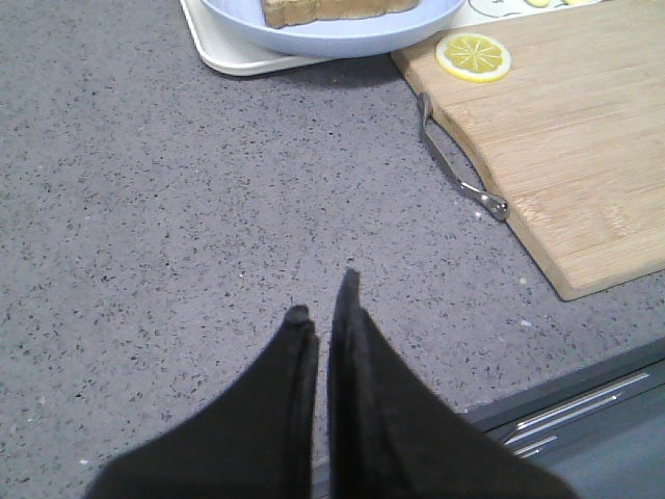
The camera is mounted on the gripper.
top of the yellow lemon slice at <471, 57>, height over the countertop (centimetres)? Around 2.0 centimetres
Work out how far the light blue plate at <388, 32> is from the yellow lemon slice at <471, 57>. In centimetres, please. Around 7.4 centimetres
